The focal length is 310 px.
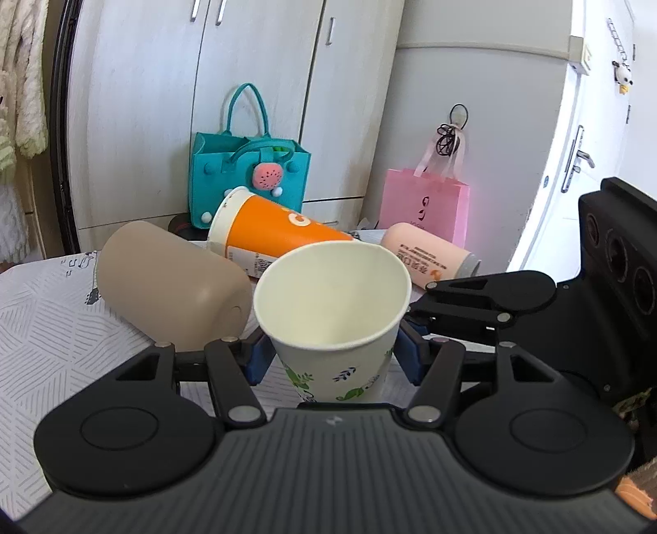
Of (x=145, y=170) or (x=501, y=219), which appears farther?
(x=501, y=219)

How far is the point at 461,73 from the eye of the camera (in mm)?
796

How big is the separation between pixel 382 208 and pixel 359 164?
222 mm

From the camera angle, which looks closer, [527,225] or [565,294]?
[565,294]

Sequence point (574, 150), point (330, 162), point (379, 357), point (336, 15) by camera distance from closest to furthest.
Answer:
point (379, 357) → point (574, 150) → point (336, 15) → point (330, 162)

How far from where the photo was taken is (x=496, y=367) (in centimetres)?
7.9

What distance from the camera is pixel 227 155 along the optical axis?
0.629 metres

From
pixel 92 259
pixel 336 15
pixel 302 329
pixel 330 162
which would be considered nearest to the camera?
pixel 302 329

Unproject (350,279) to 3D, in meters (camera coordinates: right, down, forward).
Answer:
(0.009, 0.012, 0.140)

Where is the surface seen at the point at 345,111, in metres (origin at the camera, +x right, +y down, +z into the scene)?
(0.047, -0.491, 0.988)

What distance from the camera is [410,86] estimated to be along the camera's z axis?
3.259ft

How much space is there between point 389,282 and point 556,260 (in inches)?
44.51

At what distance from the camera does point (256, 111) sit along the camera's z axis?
0.792m

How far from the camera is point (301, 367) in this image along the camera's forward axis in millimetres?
108

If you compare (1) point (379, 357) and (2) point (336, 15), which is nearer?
(1) point (379, 357)

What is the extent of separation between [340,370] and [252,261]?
180 mm

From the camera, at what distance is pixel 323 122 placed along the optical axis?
958mm

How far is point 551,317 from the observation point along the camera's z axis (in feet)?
0.409

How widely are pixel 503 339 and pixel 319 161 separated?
0.977m

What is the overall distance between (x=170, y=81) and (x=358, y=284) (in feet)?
2.556

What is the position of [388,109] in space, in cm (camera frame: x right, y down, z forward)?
(22.3, -56.3, 110.4)

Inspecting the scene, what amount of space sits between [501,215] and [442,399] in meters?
0.847

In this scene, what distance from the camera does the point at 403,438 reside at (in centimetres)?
5.2
